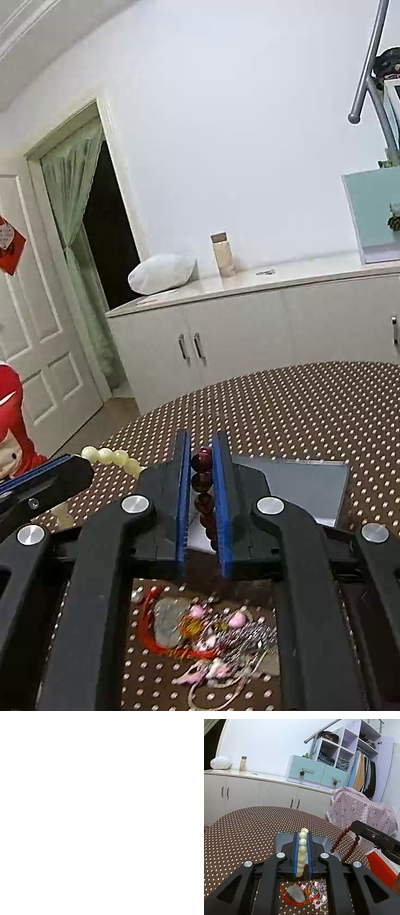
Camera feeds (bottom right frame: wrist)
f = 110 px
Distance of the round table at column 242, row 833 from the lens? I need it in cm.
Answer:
28.8 centimetres
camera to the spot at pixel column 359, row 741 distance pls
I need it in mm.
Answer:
1015 millimetres
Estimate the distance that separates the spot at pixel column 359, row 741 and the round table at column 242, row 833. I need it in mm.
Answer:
1622 millimetres
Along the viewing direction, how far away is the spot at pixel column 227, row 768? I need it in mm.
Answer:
1009 millimetres
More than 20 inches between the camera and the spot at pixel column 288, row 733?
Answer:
yes
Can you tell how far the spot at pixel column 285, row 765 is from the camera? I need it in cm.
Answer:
127.5 centimetres
